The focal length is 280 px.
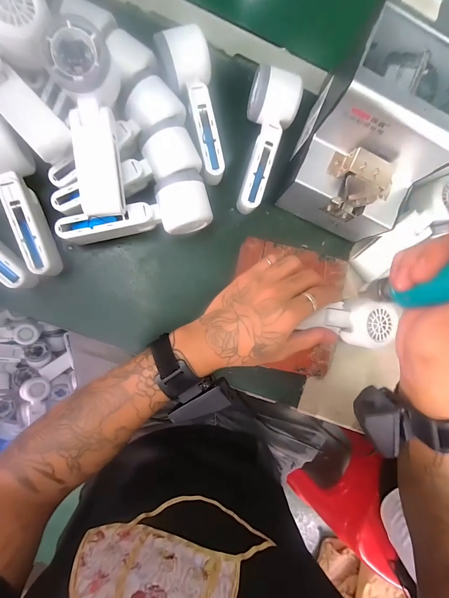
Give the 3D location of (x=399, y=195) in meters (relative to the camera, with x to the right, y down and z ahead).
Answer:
(0.189, -0.112, 0.308)

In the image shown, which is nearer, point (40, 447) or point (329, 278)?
point (40, 447)

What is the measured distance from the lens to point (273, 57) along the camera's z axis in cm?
38.2

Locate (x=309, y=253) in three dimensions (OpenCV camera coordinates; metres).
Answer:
(0.100, -0.054, 0.337)

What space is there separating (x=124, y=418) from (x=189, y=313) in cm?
15.5

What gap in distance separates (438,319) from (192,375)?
20.5 centimetres

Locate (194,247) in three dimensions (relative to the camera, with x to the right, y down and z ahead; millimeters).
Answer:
(-39, -66, 367)

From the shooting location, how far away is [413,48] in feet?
0.864

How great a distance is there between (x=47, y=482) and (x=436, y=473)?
0.348m

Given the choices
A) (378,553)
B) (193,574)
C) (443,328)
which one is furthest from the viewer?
(378,553)

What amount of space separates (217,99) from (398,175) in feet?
0.756

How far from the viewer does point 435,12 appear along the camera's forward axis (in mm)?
243

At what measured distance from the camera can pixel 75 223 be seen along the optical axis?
310mm

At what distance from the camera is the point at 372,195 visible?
29.4cm

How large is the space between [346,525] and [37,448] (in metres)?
0.778

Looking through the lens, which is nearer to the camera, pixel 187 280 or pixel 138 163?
pixel 138 163

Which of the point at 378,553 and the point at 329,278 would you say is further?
the point at 378,553

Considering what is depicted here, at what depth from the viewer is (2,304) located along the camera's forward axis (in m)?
0.322

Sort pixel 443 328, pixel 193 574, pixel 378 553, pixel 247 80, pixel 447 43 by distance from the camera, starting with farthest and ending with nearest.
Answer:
pixel 378 553, pixel 247 80, pixel 447 43, pixel 193 574, pixel 443 328

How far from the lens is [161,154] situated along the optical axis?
31.1 cm

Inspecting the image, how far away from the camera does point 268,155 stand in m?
0.331

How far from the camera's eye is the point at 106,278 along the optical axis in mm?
356

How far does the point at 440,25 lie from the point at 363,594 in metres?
1.530
